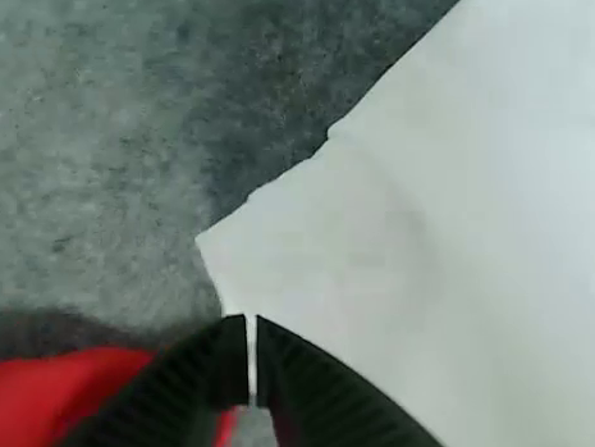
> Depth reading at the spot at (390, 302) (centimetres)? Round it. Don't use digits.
seventeen centimetres
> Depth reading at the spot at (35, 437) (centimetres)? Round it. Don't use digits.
seventeen centimetres
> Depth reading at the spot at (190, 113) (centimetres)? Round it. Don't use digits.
eighteen centimetres
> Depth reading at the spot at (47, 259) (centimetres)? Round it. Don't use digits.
nineteen centimetres
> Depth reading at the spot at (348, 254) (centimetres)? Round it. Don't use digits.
seventeen centimetres
